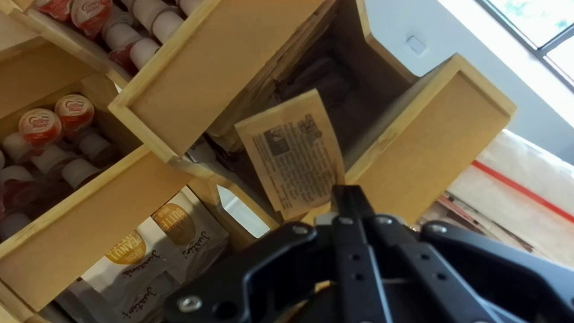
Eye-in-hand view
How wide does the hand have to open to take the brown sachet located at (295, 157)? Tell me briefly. Best guess: 4.7 cm.
